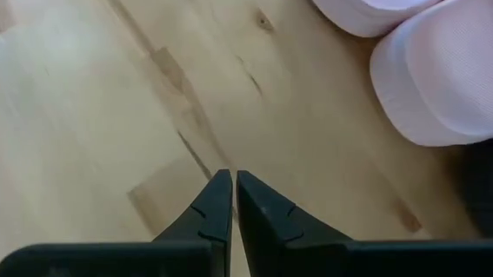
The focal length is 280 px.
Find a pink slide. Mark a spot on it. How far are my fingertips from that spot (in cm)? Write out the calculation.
Where the fingertips would meet: at (242, 182), depth: about 10.9 cm
Pink slide: at (432, 59), depth: about 14.7 cm
Forward = object depth - fingertip depth = 14.7 - 10.9 = 3.8 cm
Right of the fingertips: about 10.4 cm
Down from the fingertips: about -5.8 cm
Distance = sqrt(forward^2 + right^2 + down^2) = sqrt(3.8^2 + 10.4^2 + (-5.8)^2) = 12.5 cm
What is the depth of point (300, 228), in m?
0.064
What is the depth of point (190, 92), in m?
0.172
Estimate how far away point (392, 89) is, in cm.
15.1
